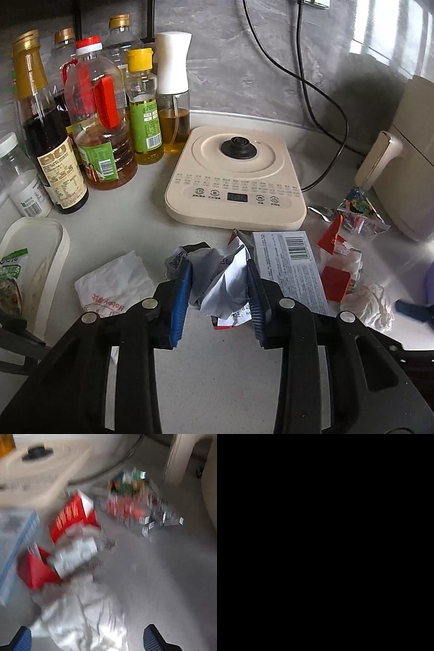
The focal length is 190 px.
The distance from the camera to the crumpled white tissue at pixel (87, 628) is 0.12 metres.
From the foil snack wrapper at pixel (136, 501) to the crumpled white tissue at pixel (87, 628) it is 0.12 metres.
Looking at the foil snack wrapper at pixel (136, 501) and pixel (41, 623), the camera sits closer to pixel (41, 623).
